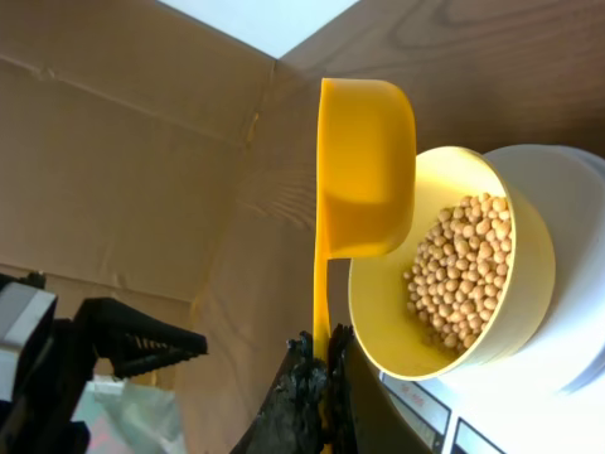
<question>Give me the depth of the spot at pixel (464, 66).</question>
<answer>Depth: 35 cm.</answer>
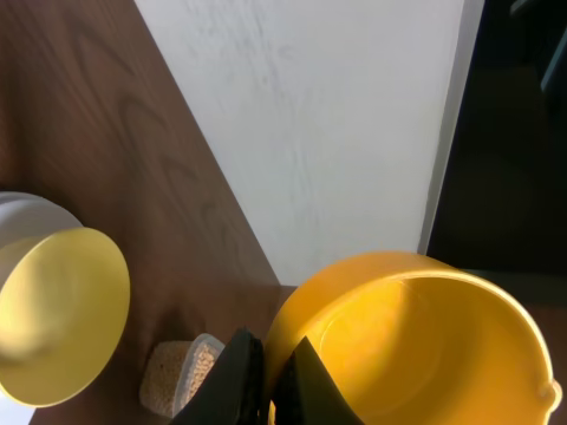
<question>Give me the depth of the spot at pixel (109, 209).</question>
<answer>Depth: 41 cm.</answer>
